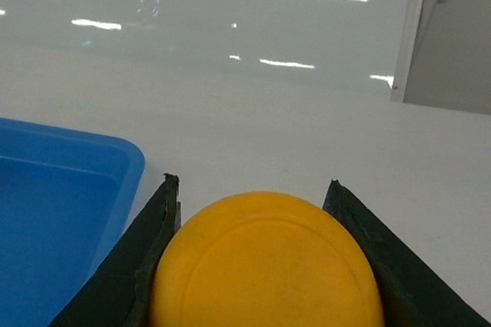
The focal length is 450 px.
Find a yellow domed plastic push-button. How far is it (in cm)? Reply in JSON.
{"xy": [262, 275], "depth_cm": 7.1}
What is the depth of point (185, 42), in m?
0.638
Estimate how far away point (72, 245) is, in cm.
35.5
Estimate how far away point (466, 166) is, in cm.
52.1
